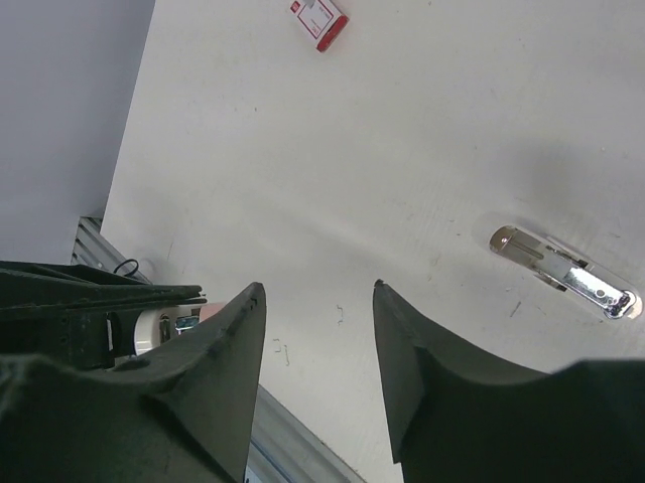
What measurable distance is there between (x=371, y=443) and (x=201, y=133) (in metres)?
0.406

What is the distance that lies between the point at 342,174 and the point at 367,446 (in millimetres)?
245

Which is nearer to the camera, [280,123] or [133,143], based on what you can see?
[280,123]

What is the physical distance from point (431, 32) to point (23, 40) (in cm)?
57.9

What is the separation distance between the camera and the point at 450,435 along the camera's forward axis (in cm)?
6.2

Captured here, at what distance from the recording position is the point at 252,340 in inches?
4.62

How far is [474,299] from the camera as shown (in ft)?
0.958

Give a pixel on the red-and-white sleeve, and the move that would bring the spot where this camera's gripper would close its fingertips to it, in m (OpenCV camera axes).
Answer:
(320, 22), offset (-0.002, -0.230, 0.224)

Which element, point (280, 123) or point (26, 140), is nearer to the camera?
point (280, 123)

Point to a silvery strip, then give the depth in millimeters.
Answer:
(560,270), 249 millimeters

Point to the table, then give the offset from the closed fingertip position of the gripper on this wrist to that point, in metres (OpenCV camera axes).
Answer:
[403, 121], offset (0.069, -0.122, 0.182)

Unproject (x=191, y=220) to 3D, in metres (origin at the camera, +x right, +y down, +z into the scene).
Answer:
(-0.171, -0.030, 0.506)

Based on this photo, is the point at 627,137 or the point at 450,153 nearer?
the point at 627,137

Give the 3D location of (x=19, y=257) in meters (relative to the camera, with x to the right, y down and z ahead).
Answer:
(-0.524, 0.022, 0.667)

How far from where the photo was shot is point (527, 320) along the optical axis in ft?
0.885

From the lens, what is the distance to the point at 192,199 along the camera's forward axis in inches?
19.91

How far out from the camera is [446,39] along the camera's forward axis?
311 millimetres

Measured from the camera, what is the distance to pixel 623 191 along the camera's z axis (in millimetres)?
240

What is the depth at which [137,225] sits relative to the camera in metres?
0.587

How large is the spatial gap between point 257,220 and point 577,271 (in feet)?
0.992
